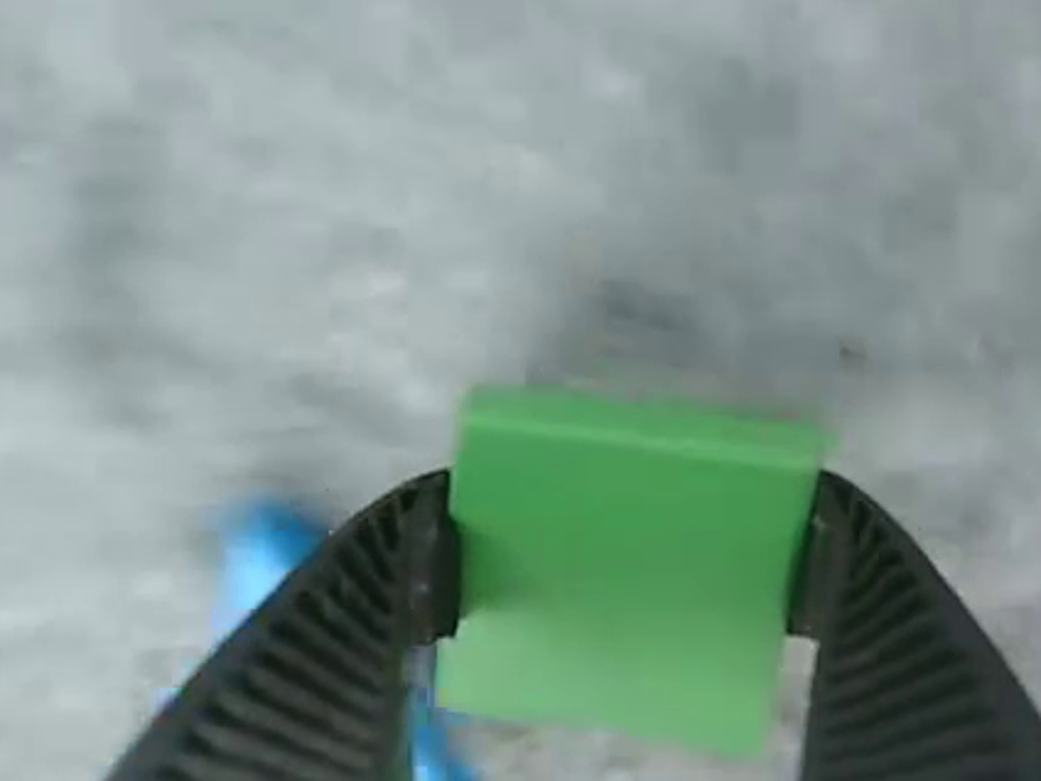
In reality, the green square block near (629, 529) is 4 centimetres wide.
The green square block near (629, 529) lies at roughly 12 centimetres from the camera.
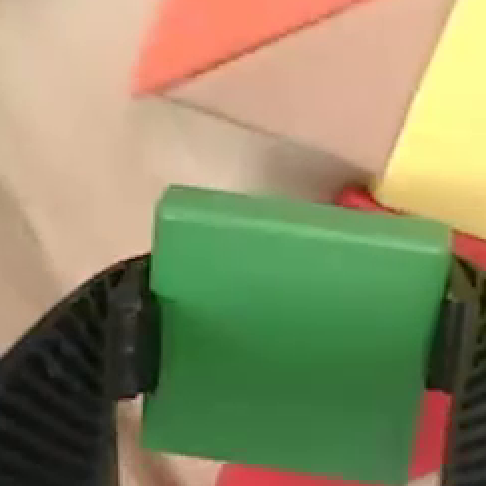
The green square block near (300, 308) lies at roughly 12 centimetres from the camera.
